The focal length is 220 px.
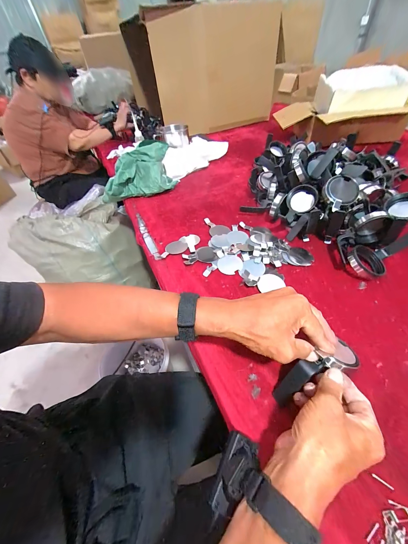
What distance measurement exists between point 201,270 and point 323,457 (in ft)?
1.20

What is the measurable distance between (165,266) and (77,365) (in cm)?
103.9

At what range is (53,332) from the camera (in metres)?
0.29

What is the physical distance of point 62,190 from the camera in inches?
54.27

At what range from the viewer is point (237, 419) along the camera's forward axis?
30.0 cm

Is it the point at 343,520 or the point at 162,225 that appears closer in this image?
the point at 343,520

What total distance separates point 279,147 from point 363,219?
53.6cm

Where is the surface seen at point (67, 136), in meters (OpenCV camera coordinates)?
(-0.702, -0.700, 1.125)

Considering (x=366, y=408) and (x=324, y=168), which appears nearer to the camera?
(x=366, y=408)

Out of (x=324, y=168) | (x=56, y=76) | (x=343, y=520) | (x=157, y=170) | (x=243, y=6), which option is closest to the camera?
(x=343, y=520)

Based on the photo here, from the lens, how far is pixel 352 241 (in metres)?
0.48

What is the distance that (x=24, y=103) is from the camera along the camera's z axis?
123.9cm

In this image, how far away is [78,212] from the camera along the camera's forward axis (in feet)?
3.55

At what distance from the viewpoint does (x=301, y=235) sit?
539mm

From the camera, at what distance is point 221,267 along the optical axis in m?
0.50

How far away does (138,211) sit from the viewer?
71.0 cm

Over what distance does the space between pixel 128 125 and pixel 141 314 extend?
52.16 inches

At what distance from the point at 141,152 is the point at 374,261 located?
0.76 metres

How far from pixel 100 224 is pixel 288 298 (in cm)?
90.6

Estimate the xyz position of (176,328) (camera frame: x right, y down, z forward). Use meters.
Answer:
(-0.036, 0.075, 0.289)

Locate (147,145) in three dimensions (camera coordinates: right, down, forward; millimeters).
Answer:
(-195, -432, 747)

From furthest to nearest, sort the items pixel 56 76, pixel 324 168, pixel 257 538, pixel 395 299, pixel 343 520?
pixel 56 76, pixel 324 168, pixel 395 299, pixel 343 520, pixel 257 538

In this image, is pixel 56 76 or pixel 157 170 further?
pixel 56 76
